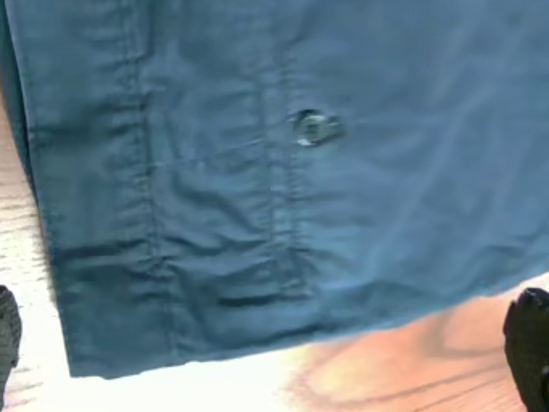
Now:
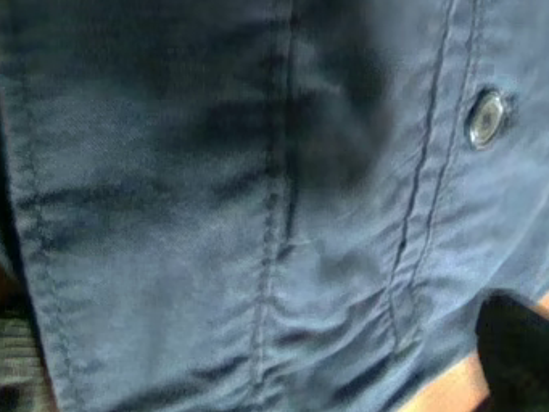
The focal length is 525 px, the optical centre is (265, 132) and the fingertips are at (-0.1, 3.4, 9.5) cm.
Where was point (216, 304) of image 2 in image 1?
[117, 194]
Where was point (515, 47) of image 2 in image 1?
[323, 86]
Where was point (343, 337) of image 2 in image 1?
[221, 259]
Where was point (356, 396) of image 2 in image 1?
[240, 309]
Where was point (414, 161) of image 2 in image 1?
[256, 149]
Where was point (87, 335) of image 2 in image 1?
[56, 196]
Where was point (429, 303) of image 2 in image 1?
[312, 268]
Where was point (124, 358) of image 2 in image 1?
[77, 218]
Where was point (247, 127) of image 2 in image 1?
[122, 105]
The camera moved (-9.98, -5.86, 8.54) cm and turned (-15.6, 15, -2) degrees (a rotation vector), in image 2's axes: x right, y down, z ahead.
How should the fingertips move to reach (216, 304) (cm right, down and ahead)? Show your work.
Match in image 1: (117, 194)
Lens distortion: small
Without the rotation = (117, 194) rotated by (15.6, -15, 2) degrees = (-49, 39)
Disparity in x = -49 - 216 = -265 px
Pixels from centre = -49 - 265 = -314 px
Depth = (focal length * move right - pixels from centre * move ahead) / disparity = (525 * (-9.98) - (-314) * 8.54) / (-265) = (-5239.5 - (-2681.56)) / (-265) = -2557.94 / (-265) = 9.7 cm
Right of the camera = (x - centre x) * depth / focal length = (216 - 265) * 9.7 / 525 = -0.9 cm
Down from the camera = (y - centre y) * depth / focal length = (304 - 132) * 9.7 / 525 = 3.2 cm
From the fingertips = (right, down, depth) - fingertips = (-0.9, 3.2, 9.7) - (-0.1, 3.4, 9.5) = (-0.8, -0.2, 0.2) cm
Between the fingers? yes
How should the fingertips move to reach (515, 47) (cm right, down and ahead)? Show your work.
Match in image 1: (323, 86)
Lens distortion: small
Without the rotation = (323, 86) rotated by (15.6, -15, 2) degrees = (187, -67)
Disparity in x = 187 - 515 = -328 px
Pixels from centre = 187 - 265 = -78 px
Depth = (focal length * move right - pixels from centre * move ahead) / disparity = (525 * (-9.98) - (-78) * 8.54) / (-328) = (-5239.5 - (-666.12)) / (-328) = -4573.38 / (-328) = 13.9 cm
Right of the camera = (x - centre x) * depth / focal length = (515 - 265) * 13.9 / 525 = 6.6 cm
Down from the camera = (y - centre y) * depth / focal length = (47 - 132) * 13.9 / 525 = -2.3 cm
From the fingertips = (right, down, depth) - fingertips = (6.6, -2.3, 13.9) - (-0.1, 3.4, 9.5) = (6.7, -5.7, 4.4) cm
Between the fingers? no
